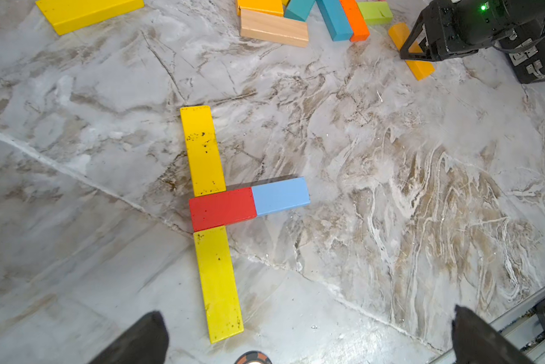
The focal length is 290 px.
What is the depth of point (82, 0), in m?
0.29
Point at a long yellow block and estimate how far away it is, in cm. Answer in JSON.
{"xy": [74, 9], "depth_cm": 28.9}
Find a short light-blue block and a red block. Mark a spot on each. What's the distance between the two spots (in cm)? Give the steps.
Short light-blue block: pixel (280, 195), depth ~ 30.1 cm
Red block: pixel (223, 208), depth ~ 27.7 cm
Difference across the image ~ 5.3 cm
Depth difference = 30.1 - 27.7 = 2.4 cm
Total distance = sqrt(difference across the image**2 + depth difference**2) = sqrt(5.3**2 + 2.4**2) = 5.8 cm
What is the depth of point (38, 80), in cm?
27.0
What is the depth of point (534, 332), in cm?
38.4
